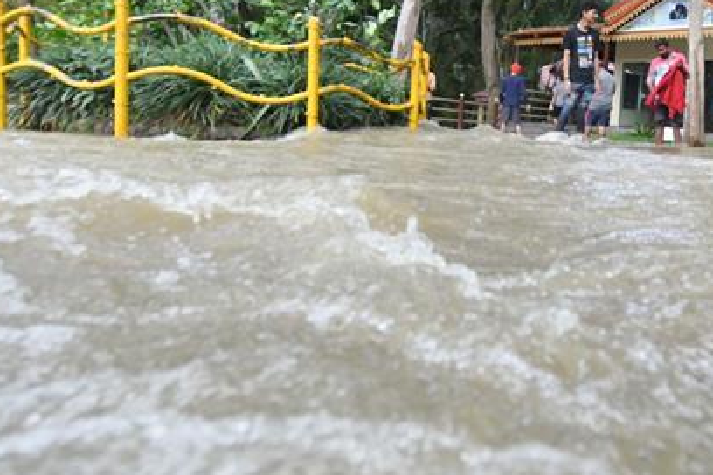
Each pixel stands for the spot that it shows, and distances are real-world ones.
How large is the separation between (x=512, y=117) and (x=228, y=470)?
12.3 m

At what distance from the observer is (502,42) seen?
20411mm

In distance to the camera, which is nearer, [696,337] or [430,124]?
[696,337]

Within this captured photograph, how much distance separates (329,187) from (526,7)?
19772mm

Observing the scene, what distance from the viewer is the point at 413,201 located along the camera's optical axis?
131 inches

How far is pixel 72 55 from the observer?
7.73m

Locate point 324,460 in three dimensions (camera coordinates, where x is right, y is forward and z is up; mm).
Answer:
(-40, 1236, -331)

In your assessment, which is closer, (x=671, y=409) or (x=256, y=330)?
(x=671, y=409)

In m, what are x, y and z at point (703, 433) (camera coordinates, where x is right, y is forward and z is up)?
(0.58, 1.26, -0.33)

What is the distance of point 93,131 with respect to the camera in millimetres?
7129

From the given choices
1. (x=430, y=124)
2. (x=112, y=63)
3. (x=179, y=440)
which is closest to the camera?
(x=179, y=440)

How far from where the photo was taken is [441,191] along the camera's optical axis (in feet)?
12.2

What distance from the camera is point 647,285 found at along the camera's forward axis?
6.76ft

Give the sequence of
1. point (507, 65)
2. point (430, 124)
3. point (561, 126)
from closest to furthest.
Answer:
point (430, 124) < point (561, 126) < point (507, 65)

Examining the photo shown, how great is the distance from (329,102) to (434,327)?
623cm

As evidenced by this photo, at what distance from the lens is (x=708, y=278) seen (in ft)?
6.86

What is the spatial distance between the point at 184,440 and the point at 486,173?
140 inches

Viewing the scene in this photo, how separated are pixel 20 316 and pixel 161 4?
7498mm

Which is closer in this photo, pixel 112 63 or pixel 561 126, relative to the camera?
pixel 112 63

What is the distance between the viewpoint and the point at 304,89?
7.60 metres

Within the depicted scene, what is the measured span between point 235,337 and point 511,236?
1.30 m

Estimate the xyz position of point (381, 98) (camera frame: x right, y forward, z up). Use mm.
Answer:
(304, 8656, 1515)

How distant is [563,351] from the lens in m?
1.60
